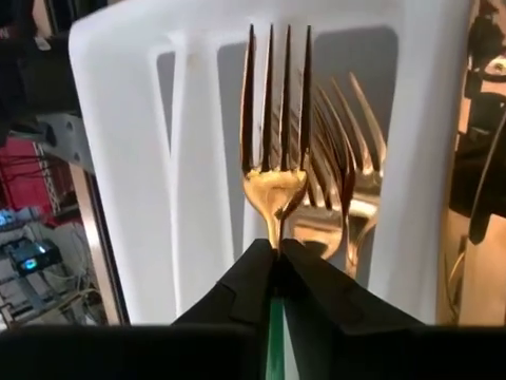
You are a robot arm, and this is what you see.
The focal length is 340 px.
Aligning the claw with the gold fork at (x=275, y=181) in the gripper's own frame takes 0.003 m left and 0.025 m up.
